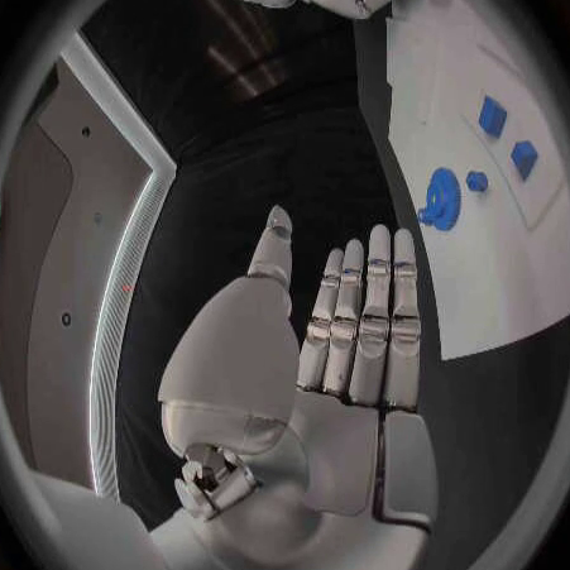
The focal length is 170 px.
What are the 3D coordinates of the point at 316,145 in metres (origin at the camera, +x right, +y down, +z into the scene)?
(0.177, -0.632, 0.834)

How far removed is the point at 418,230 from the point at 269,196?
28.15 inches

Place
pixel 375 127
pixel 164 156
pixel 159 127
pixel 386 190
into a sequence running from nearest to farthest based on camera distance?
pixel 375 127, pixel 386 190, pixel 159 127, pixel 164 156

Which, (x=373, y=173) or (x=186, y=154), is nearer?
(x=373, y=173)

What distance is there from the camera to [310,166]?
79.3 centimetres

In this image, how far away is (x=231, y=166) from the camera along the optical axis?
1.045m

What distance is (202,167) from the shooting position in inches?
47.95

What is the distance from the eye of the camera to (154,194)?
1.226 metres

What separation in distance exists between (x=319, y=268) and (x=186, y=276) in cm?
70.4

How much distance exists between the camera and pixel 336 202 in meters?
0.668

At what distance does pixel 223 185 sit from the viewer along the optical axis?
998 mm

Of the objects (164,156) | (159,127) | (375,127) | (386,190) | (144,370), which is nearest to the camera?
(375,127)

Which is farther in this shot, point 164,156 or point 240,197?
point 164,156

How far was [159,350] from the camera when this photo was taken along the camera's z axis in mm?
759

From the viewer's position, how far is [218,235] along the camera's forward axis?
0.847 m

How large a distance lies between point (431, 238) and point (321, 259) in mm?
430

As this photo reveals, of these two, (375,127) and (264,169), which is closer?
(375,127)

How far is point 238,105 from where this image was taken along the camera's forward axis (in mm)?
1043

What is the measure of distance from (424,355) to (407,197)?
0.227m

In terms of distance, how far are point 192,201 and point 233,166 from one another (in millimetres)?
357

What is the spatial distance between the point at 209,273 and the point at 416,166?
832mm

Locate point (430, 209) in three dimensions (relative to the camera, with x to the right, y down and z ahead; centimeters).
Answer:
(17.6, -7.5, 15.3)

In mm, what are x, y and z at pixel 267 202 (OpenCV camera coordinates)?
(-88, -325, 801)
